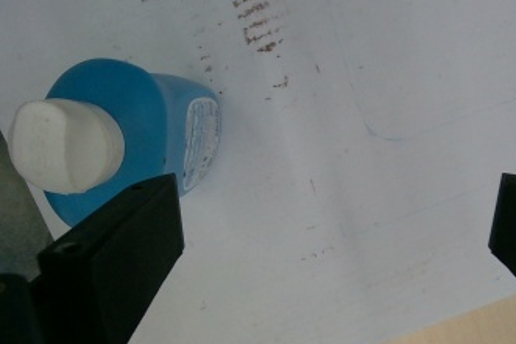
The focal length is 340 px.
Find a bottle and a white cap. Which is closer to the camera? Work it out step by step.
Bottle: at (122, 125), depth ~ 13.6 cm
White cap: at (66, 133), depth ~ 10.7 cm
Compare the depths: 10.7 < 13.6
Closer to the camera: white cap
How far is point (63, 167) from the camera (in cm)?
11.0
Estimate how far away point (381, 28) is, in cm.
30.3
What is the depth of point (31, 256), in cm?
40.2
